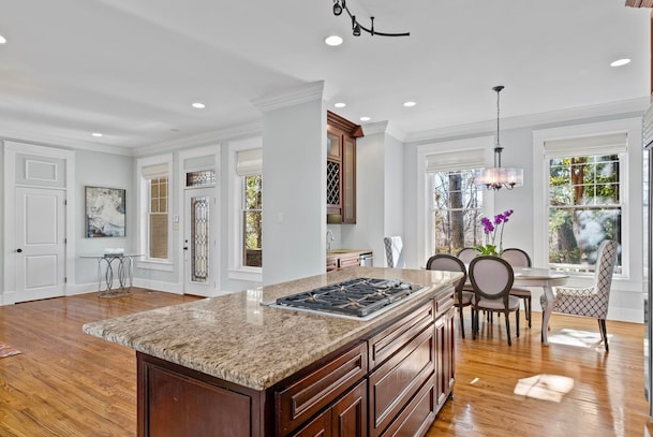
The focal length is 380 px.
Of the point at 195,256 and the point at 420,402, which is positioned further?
the point at 195,256

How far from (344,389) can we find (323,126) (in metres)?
3.35

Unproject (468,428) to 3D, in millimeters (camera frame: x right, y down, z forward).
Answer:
(887, 1317, 2356)

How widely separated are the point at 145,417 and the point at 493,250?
385 centimetres

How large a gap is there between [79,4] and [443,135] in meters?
4.92

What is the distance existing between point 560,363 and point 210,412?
133 inches

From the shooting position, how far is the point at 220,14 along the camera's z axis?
2.74 m

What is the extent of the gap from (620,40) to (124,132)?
21.4 feet

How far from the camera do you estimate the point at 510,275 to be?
376 centimetres

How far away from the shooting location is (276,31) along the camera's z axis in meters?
2.98

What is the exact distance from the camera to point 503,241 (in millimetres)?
5521

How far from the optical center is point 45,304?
232 inches

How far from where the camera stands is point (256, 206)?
19.7 ft

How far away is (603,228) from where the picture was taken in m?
4.97

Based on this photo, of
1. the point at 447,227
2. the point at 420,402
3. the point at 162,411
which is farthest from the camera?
the point at 447,227

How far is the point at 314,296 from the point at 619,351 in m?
3.52

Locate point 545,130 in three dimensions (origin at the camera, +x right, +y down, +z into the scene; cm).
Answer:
(302, -122, 522)

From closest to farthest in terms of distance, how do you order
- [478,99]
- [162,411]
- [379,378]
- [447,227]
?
[162,411] → [379,378] → [478,99] → [447,227]

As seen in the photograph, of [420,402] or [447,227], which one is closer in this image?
[420,402]

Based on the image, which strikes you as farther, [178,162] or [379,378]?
[178,162]

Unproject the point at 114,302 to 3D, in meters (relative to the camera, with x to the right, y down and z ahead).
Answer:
(-3.43, 1.35, 6.06)

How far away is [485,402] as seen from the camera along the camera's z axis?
2.69 m

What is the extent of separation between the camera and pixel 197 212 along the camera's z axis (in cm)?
668
